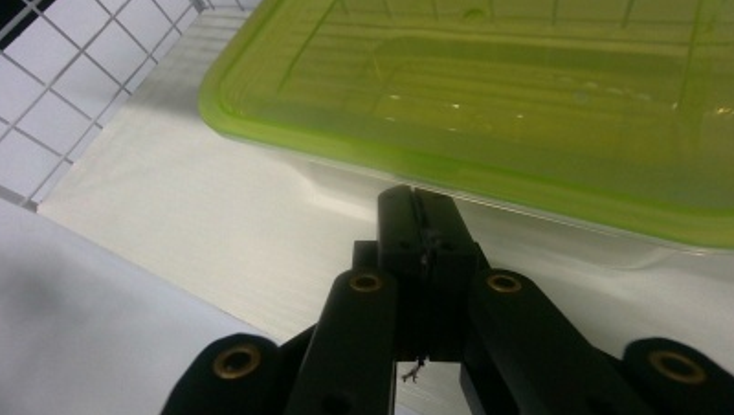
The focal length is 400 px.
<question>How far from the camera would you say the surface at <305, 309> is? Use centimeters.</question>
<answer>13.3</answer>
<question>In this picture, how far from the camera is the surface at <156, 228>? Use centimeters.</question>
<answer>17.1</answer>
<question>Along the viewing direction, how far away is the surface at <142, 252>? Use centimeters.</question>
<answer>16.7</answer>
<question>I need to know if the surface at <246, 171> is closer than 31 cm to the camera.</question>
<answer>yes</answer>
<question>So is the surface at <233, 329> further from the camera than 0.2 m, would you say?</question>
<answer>no</answer>
